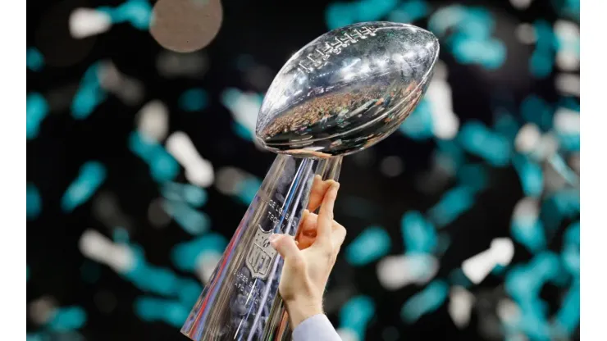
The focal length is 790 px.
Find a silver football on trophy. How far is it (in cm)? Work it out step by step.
Pixel: (346, 89)
Opposite edges: (257, 140), (436, 38)
Apparent size = sqrt((436 - 257)**2 + (140 - 38)**2) = 206 px
True size ~ 27.5 cm
Distance = focal length * true size / apparent size = 790 * 27.5 / 206 = 105.5 cm
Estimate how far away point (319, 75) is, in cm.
104.5
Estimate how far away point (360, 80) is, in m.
1.046
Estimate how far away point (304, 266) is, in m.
1.061
